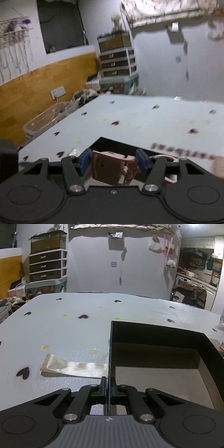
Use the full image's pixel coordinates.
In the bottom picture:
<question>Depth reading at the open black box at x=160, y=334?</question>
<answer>About 22.4cm.</answer>
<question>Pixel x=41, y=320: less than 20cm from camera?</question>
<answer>No.</answer>
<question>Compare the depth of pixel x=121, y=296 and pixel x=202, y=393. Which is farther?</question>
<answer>Pixel x=121, y=296.</answer>
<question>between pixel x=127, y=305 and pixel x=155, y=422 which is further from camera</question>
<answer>Pixel x=127, y=305.</answer>
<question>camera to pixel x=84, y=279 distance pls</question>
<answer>About 120.1cm.</answer>
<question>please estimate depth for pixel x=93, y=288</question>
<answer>About 124.9cm.</answer>
